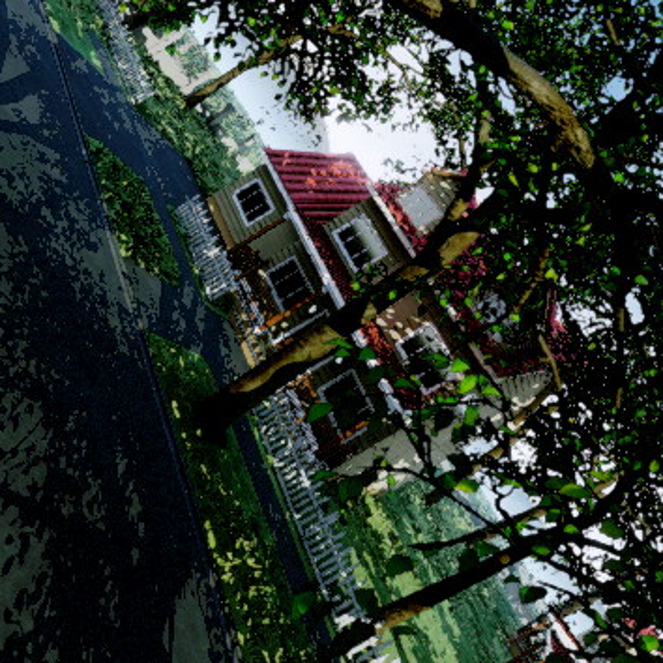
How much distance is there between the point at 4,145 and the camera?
38.3 feet

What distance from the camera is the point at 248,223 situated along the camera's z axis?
24.7 meters

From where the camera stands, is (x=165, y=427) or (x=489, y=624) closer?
(x=165, y=427)

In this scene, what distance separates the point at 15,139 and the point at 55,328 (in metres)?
4.89

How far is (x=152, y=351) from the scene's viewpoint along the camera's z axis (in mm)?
13399

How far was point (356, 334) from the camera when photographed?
18.4 meters

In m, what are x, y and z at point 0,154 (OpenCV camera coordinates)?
(-6.43, -3.48, 11.33)

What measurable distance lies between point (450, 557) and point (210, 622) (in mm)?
28054

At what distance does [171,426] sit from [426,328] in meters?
10.0

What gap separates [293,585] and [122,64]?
20715mm

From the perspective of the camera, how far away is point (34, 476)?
8.15m

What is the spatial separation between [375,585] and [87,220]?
1338 centimetres

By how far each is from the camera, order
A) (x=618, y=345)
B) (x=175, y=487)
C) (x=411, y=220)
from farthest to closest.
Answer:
1. (x=411, y=220)
2. (x=175, y=487)
3. (x=618, y=345)

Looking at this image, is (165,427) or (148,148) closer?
(165,427)

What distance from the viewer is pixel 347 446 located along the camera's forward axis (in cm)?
1895

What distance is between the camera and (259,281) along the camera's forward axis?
20.4m

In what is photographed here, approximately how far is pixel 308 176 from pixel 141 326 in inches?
538

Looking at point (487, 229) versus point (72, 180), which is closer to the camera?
point (487, 229)

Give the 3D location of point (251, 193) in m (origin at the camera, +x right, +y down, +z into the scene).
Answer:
(-3.43, -6.01, 25.13)

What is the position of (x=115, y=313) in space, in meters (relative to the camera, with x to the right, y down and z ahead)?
(-4.49, -0.45, 12.58)

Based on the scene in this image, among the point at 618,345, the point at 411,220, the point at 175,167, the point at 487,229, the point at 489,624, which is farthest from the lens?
the point at 489,624

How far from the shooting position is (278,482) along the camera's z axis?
1612cm

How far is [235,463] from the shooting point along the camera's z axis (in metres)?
14.2
